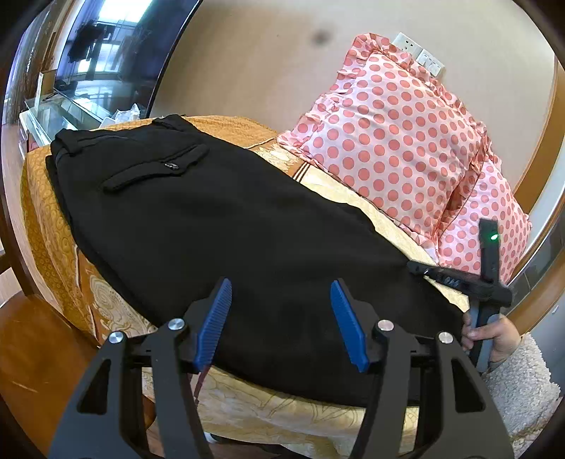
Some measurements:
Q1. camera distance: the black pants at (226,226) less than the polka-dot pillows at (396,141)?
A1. Yes.

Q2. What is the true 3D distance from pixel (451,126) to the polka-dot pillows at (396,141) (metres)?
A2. About 0.202 metres.

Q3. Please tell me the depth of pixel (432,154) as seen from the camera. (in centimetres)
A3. About 42.9 centimetres.

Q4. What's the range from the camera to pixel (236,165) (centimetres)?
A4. About 21.9 centimetres.

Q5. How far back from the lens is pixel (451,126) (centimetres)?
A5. About 39.8 centimetres.

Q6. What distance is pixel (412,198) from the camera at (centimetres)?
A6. About 45.8 centimetres.

